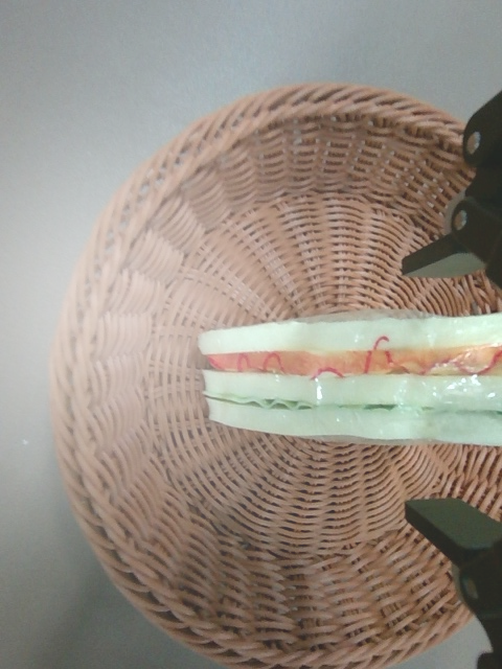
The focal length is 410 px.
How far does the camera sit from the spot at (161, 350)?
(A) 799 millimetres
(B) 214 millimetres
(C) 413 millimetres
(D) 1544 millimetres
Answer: B
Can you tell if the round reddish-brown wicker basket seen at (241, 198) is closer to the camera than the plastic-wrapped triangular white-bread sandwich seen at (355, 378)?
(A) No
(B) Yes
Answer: A
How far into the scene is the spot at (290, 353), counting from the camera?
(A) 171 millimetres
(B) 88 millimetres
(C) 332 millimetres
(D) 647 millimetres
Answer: A
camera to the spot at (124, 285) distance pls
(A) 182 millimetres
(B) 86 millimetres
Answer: A
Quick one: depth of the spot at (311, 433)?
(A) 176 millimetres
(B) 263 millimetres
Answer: A
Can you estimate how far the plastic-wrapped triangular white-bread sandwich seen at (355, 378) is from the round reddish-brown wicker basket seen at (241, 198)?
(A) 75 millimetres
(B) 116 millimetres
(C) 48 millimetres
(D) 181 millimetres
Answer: B
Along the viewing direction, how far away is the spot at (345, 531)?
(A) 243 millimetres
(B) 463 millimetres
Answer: A
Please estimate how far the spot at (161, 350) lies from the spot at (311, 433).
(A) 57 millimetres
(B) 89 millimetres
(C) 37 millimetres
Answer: B
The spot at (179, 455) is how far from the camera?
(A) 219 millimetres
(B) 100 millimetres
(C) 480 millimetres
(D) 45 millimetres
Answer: A
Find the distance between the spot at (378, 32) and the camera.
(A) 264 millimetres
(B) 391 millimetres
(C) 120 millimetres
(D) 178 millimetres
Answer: A
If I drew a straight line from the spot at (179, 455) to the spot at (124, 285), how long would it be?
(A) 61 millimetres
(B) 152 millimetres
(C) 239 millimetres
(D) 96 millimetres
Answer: D
